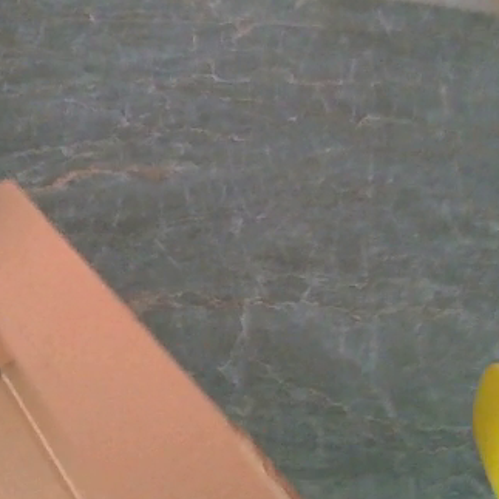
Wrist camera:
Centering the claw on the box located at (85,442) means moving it 2.8 cm left and 7.5 cm down.
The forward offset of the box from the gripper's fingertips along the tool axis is 5.3 cm.
